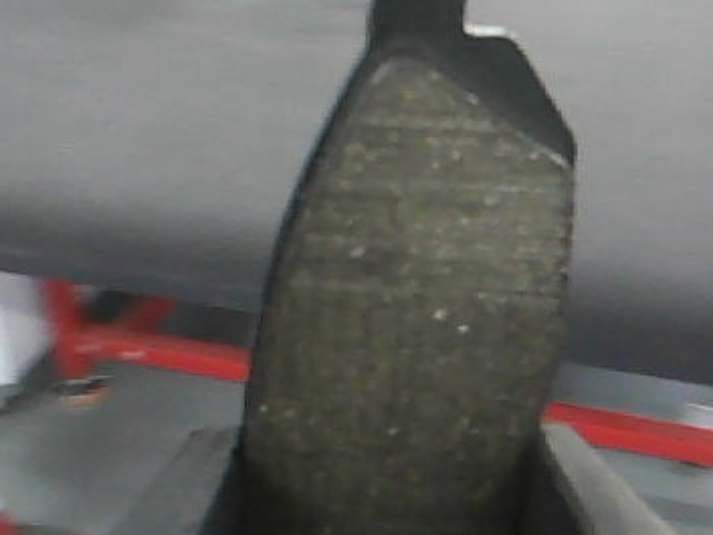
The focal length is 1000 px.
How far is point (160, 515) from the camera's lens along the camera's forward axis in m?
0.101

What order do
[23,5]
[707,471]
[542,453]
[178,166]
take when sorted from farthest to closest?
1. [707,471]
2. [23,5]
3. [178,166]
4. [542,453]

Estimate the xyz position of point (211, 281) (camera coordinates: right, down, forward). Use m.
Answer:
(-0.110, 0.011, 0.759)

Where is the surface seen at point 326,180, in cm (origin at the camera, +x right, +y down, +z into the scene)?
(-0.3, -1.0, 11.5)

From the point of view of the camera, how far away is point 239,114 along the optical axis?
2.993 feet

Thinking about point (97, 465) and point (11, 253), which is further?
point (97, 465)

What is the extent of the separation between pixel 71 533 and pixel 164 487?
146.3cm

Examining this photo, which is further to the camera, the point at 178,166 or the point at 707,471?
the point at 707,471

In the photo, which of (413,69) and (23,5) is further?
(23,5)

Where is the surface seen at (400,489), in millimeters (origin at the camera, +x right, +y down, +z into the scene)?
(5, 25, 115)

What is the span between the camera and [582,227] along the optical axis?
2.405 feet

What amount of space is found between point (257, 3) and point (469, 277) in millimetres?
1112

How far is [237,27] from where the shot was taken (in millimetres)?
1102

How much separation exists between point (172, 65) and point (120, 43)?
9.2 centimetres

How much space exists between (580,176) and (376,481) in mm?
709

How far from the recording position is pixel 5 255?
0.803 metres

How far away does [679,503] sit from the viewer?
5.021ft

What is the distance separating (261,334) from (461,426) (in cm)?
2.6

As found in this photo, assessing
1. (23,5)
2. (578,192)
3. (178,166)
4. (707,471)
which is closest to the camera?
(578,192)

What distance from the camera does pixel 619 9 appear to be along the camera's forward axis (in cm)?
113.6

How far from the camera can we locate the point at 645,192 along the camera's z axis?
0.776m

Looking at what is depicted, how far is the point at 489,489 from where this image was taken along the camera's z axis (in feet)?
0.380

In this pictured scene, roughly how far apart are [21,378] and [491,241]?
182.4 cm
